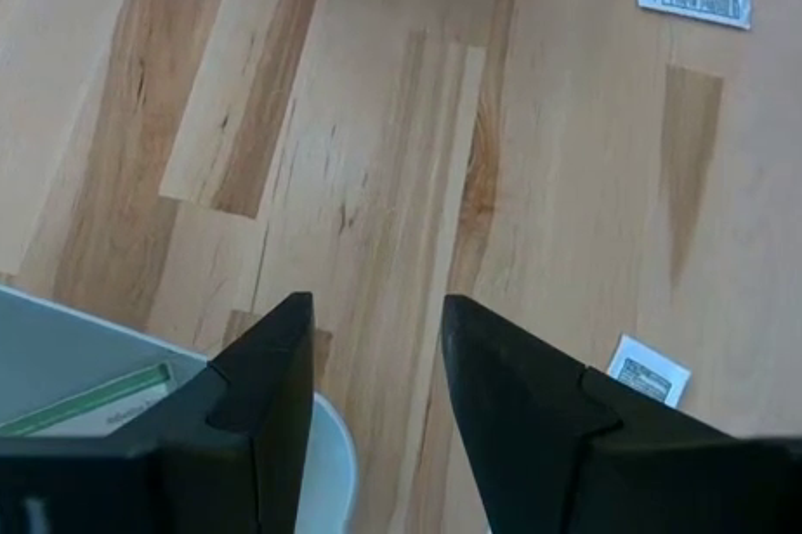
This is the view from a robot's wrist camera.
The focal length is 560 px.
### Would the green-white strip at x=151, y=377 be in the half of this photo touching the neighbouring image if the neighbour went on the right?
no

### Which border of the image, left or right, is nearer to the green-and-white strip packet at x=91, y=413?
left

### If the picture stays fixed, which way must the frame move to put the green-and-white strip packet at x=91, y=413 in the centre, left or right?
left

